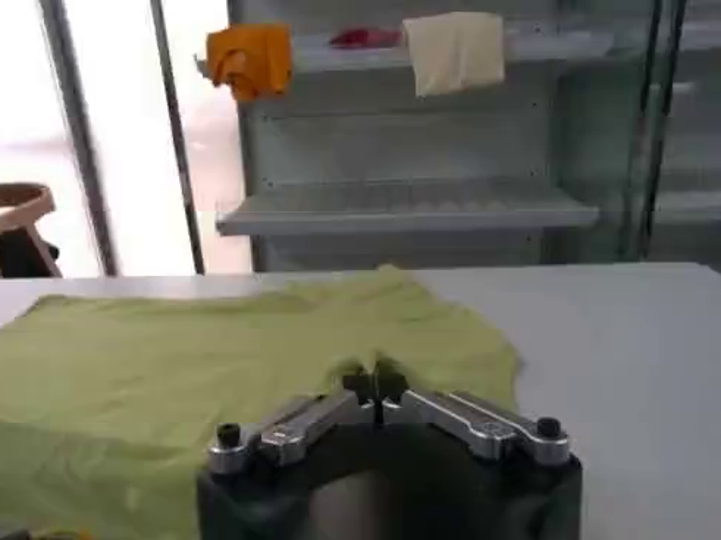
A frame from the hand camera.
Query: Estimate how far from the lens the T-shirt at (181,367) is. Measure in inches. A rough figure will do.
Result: 17 in.
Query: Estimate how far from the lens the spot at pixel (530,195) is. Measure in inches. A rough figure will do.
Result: 49 in.
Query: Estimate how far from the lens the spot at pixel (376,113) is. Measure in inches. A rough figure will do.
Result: 56 in.
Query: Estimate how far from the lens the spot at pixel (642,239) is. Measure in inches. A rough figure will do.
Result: 40 in.
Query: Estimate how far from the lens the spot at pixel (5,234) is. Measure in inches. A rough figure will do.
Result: 59 in.
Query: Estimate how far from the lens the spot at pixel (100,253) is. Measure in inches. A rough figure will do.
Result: 74 in.
